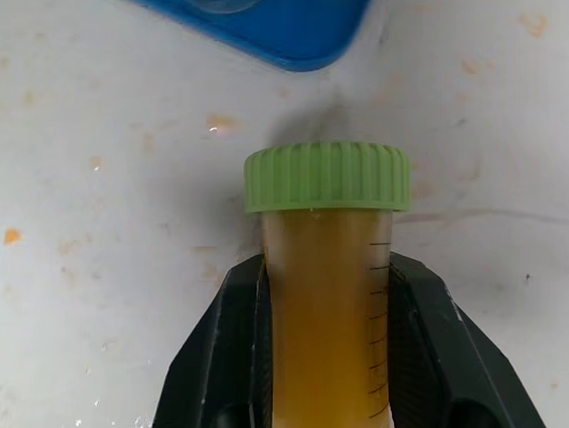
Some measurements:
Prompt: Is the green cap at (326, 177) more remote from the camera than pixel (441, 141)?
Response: No.

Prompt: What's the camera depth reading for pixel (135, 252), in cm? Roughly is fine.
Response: 11 cm.

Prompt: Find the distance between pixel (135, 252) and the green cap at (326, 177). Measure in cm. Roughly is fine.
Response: 6 cm.

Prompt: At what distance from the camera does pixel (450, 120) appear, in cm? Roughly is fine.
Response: 11 cm.

